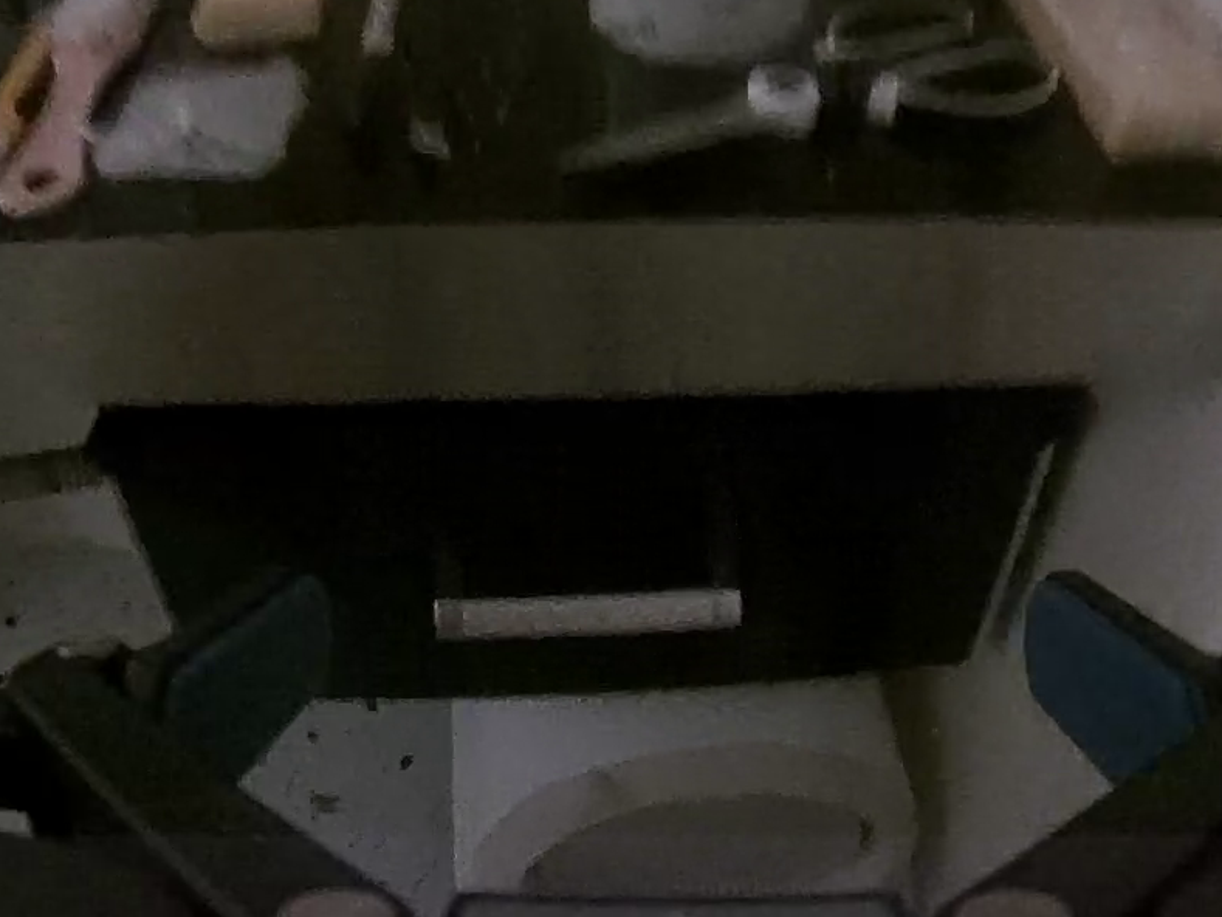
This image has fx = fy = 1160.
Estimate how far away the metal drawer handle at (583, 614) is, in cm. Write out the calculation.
Physical span ~ 14.1 cm
Edges: (434, 620), (742, 608)
Span in pixels = sqrt((742 - 434)**2 + (620 - 608)**2) = 308 px
Distance = focal length * physical span / span in pixels = 1160 * 14.1 / 308 = 53.1 cm
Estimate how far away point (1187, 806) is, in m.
0.07
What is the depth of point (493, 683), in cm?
57.7
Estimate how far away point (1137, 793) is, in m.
0.07
